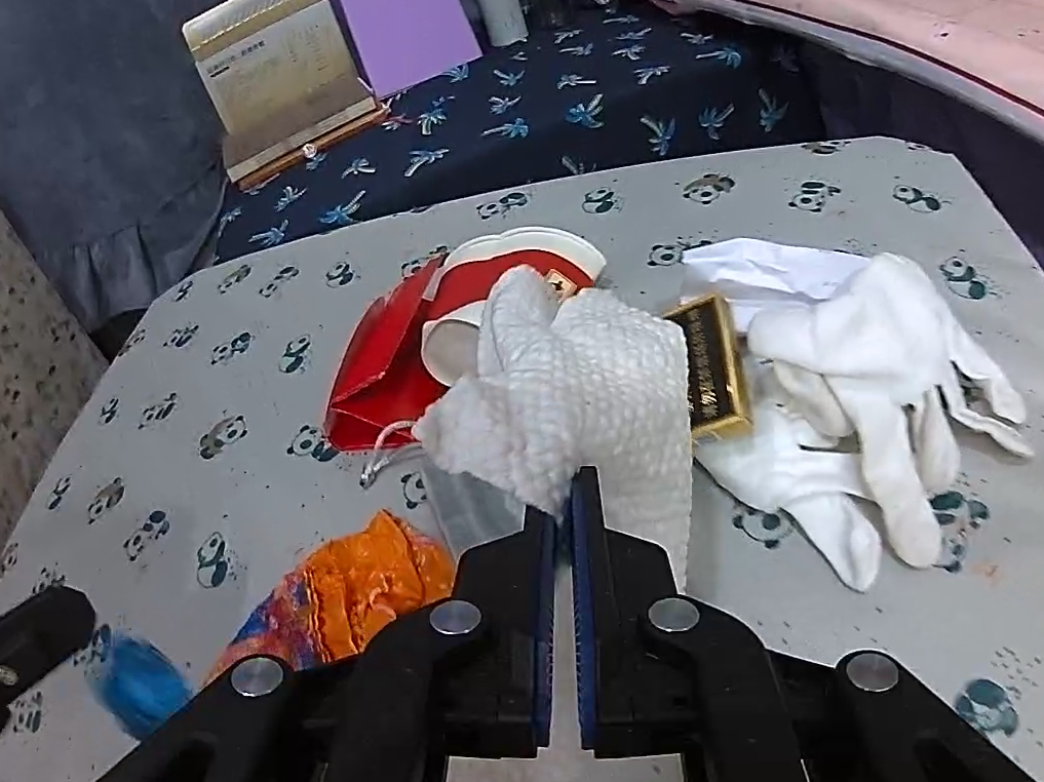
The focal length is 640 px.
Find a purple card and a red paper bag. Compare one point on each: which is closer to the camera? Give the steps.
Purple card: pixel (409, 27), depth: about 80.2 cm
Red paper bag: pixel (381, 383), depth: about 28.8 cm
Comparison: 28.8 < 80.2
Closer to the camera: red paper bag
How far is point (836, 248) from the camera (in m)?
0.318
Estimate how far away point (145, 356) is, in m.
0.436
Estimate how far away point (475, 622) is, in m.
0.076
